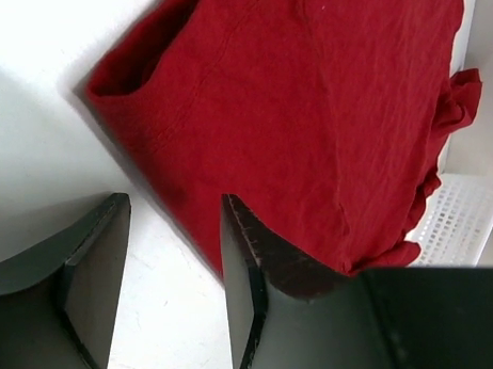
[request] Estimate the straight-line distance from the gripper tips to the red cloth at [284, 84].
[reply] Roughly 9.3 centimetres.
